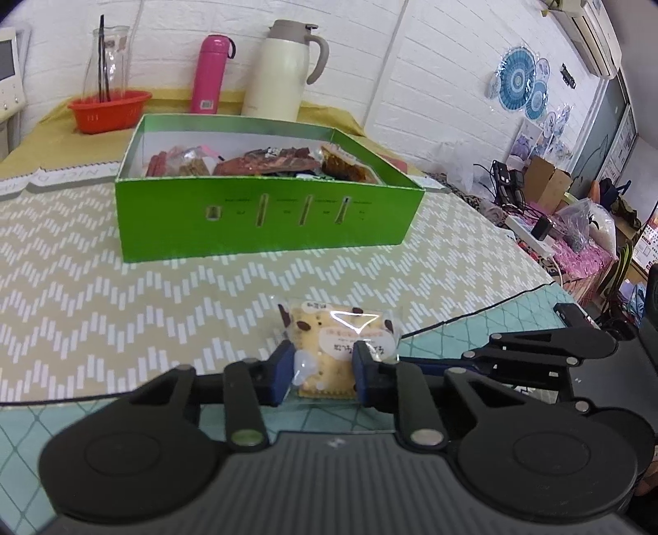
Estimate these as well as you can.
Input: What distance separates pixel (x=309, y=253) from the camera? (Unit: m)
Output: ~0.28 m
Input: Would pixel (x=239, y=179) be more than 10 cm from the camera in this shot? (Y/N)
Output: Y
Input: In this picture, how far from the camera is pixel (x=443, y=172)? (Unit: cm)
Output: ~102 cm
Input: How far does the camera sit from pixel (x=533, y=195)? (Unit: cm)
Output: ~130 cm
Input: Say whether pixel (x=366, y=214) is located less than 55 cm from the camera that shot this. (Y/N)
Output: Y
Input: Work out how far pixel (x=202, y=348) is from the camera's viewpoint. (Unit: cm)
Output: ~17 cm
